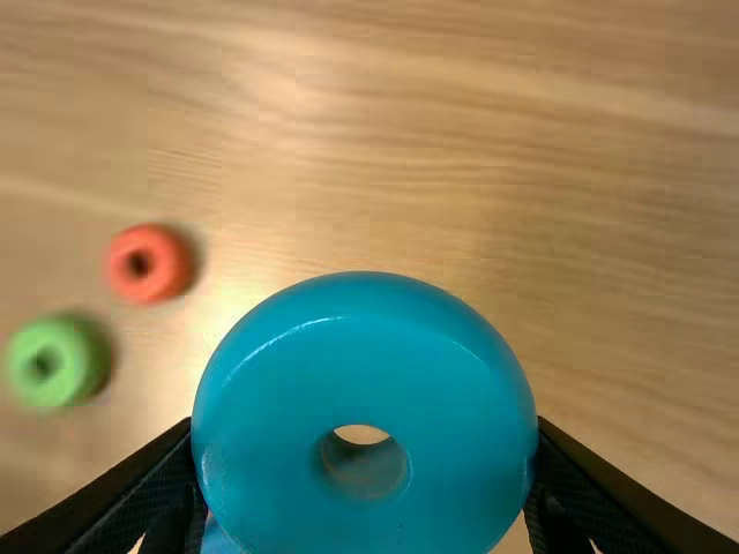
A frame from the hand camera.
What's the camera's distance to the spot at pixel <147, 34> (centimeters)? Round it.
roughly 25 centimetres
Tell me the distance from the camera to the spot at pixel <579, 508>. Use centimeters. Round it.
roughly 6 centimetres
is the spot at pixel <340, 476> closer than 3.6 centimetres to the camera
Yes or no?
no
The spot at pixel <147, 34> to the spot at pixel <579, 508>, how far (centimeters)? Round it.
roughly 30 centimetres
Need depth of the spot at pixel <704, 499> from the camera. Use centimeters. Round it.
roughly 23 centimetres
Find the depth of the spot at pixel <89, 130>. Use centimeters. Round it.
roughly 26 centimetres
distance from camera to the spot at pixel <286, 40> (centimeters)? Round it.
roughly 24 centimetres
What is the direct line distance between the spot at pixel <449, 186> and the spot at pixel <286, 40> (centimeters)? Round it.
roughly 12 centimetres
